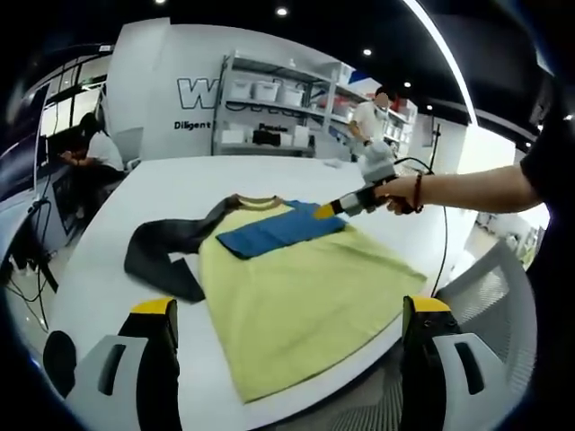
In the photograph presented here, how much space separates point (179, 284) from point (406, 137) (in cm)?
526.6

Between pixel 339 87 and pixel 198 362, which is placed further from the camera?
pixel 339 87

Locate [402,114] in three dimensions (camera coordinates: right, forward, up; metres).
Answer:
(2.893, 3.831, 2.630)

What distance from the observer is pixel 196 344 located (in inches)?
6.21

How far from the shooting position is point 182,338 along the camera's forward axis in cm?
15.8

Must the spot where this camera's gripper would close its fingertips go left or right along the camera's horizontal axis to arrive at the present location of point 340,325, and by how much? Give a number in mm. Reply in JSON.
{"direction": "right", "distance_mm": 66}

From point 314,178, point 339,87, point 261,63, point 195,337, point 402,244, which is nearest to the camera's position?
point 195,337

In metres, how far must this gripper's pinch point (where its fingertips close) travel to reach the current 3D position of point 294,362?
0.113

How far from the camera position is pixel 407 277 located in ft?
1.014

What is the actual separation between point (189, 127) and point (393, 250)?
8.948 ft

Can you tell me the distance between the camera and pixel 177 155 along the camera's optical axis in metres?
2.212

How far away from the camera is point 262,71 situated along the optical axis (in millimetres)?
2191

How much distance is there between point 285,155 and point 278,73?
1337 mm

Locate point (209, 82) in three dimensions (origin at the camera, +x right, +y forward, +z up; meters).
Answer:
(-1.133, 1.980, 1.844)

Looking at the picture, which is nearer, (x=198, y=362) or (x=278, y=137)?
(x=198, y=362)

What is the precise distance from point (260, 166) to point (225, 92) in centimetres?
144.9

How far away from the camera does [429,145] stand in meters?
1.654

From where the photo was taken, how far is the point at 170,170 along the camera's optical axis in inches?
28.39

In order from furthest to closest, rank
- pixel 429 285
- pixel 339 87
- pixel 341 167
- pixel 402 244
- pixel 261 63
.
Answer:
pixel 339 87, pixel 261 63, pixel 341 167, pixel 402 244, pixel 429 285

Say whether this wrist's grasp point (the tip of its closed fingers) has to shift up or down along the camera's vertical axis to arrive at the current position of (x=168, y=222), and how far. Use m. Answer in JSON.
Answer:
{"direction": "up", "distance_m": 0.038}

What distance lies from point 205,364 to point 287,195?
0.529 meters

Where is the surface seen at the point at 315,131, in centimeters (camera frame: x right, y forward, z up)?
(37.6, 276.4, 131.2)

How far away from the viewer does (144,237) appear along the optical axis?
0.815ft

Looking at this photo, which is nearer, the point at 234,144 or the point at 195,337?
the point at 195,337

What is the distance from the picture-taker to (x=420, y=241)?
457 millimetres

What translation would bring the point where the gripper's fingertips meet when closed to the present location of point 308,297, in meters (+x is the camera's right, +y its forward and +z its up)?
(0.026, 0.127, -0.065)

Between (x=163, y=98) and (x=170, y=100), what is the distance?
0.101 metres
